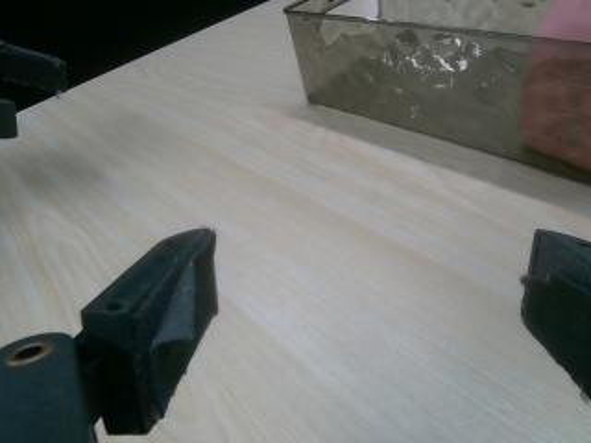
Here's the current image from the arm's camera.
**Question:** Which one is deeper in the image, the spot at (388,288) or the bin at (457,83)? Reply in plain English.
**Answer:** The bin at (457,83) sits farther back.

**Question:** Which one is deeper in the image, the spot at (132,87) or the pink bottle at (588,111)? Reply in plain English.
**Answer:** The spot at (132,87) sits farther back.

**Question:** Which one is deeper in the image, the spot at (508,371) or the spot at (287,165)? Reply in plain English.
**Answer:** The spot at (287,165) sits farther back.

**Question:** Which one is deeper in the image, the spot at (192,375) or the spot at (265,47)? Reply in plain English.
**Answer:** The spot at (265,47) sits farther back.

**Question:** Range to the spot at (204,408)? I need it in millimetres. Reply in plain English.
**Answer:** The camera is 173 mm from the spot at (204,408).

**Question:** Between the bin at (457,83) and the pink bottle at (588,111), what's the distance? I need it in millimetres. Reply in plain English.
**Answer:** ~72 mm

